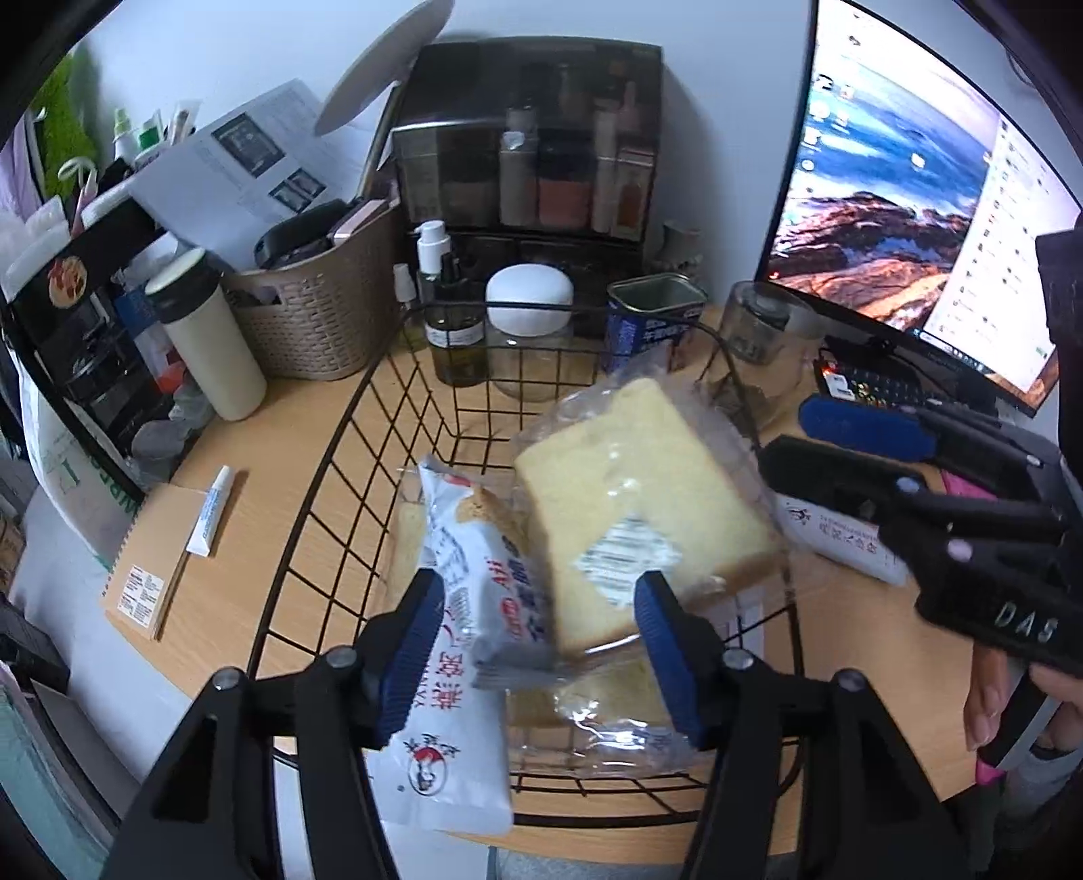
### Which is closer: the jar at pixel (x=528, y=343), the bagged bread slice at pixel (x=626, y=487)? Use a full sentence.
Of the jar at pixel (x=528, y=343) and the bagged bread slice at pixel (x=626, y=487), the camera is closer to the bagged bread slice.

### Give me the width of the jar at pixel (x=528, y=343), please. Roughly is fine. Use a full sentence.
The jar at pixel (x=528, y=343) is approximately 7cm in width.

